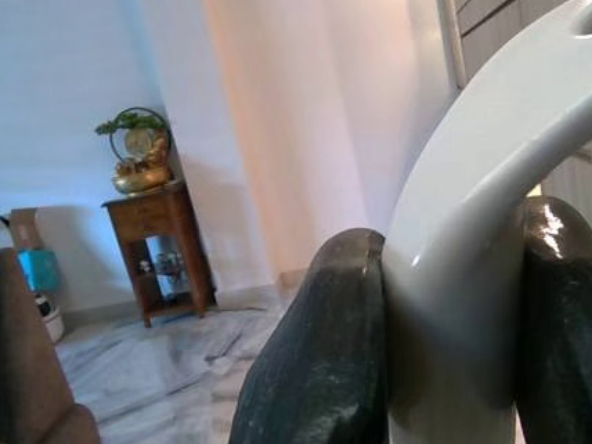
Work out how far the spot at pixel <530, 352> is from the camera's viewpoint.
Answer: Approx. 6.7 cm
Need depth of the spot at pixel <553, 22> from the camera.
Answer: Approx. 7.0 cm
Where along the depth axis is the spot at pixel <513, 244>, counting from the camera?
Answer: Approx. 6.9 cm
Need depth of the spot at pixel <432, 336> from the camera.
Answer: Approx. 7.3 cm
